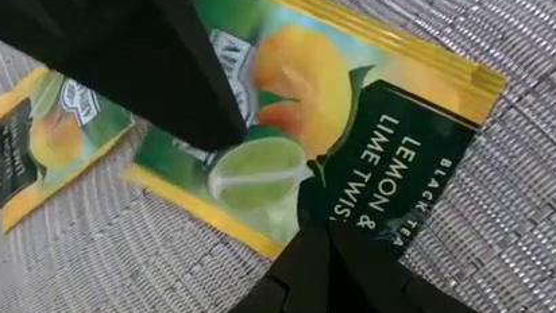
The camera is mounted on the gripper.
Estimate the camera's range to the point at <50, 170>.
15.9cm.
What's the depth to the point at <490, 215>?
8.7cm.
what is distance of the point at <254, 85> to the camera
10.8cm.
What's the depth to the point at <362, 37>?
9.9cm.
